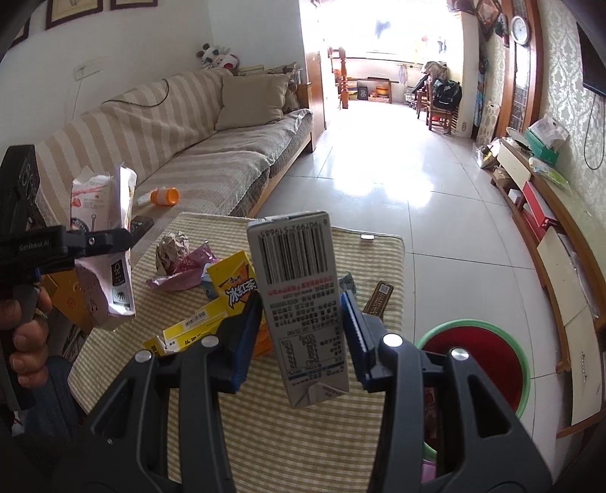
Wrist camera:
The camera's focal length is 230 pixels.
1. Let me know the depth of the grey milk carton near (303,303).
About 4.0 in
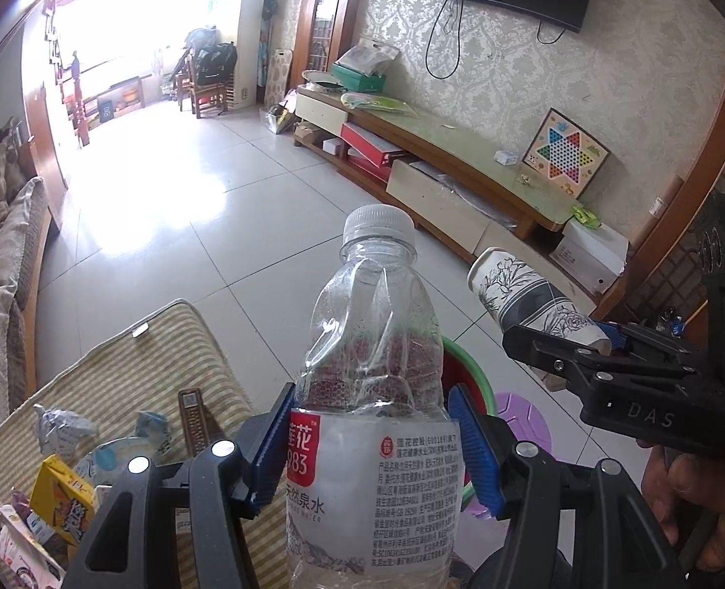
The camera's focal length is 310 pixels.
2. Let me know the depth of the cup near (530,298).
About 5.7 in
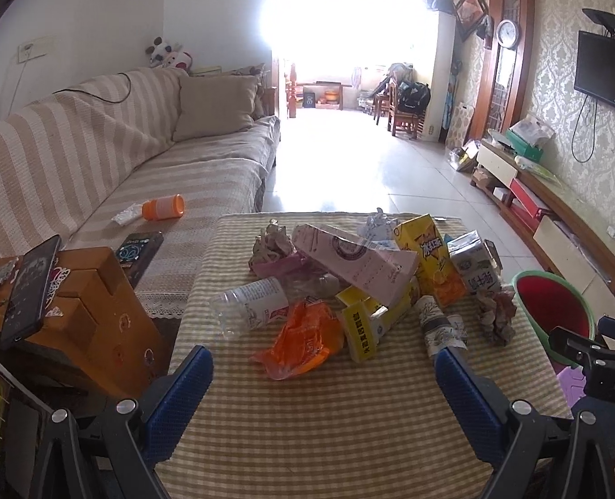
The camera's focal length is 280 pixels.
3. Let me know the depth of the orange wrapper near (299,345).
About 10.9 in
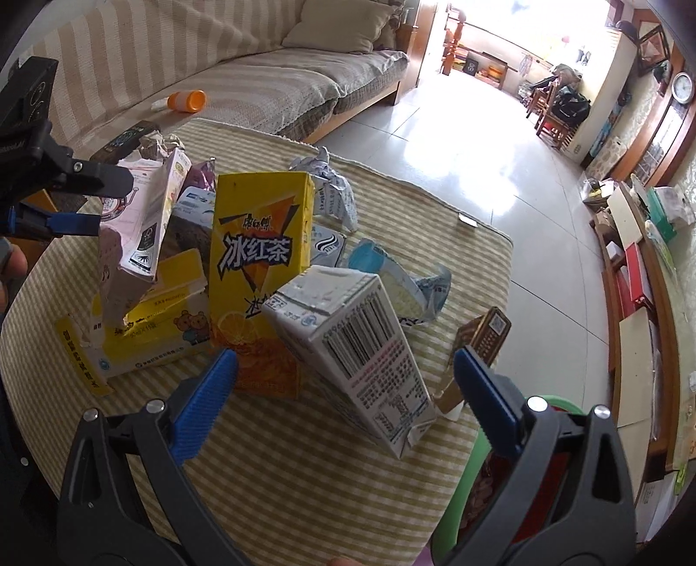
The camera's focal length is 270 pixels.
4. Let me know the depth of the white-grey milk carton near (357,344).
About 3.8 in
